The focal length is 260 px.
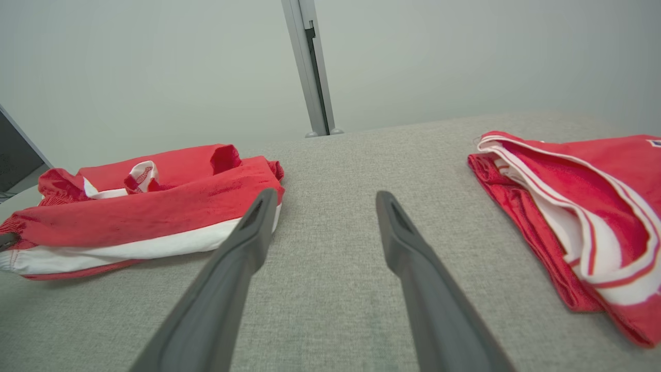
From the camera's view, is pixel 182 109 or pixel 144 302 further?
pixel 182 109

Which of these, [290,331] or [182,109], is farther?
[182,109]

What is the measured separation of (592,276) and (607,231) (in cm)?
3.6

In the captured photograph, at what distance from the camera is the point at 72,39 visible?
0.61 meters

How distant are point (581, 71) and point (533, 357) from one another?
0.69 m

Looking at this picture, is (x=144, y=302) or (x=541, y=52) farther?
(x=541, y=52)

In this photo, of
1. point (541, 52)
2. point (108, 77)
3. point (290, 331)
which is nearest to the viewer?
point (290, 331)

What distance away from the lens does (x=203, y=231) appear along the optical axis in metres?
0.20

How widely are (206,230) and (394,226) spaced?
0.569 ft

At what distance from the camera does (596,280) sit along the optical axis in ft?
0.42

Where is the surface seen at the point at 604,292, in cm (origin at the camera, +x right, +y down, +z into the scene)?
(14.5, 5.8, 12.4)

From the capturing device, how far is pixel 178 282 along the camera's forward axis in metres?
0.20

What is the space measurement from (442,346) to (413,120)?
0.65 m

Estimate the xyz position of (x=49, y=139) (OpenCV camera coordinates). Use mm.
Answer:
(-941, -142, 811)

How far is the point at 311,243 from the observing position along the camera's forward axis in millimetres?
207

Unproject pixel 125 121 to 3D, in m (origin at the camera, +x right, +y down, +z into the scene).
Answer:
(-0.602, -0.180, 0.734)

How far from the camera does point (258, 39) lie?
57.4 cm

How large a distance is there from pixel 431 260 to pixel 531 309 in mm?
126

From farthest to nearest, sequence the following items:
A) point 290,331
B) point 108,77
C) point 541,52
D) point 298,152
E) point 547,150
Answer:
1. point 108,77
2. point 541,52
3. point 298,152
4. point 547,150
5. point 290,331

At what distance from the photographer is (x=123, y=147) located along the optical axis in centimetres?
79.2

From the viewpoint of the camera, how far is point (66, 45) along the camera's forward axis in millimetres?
619

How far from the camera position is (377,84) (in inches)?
23.85

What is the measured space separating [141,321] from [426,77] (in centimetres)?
64.4
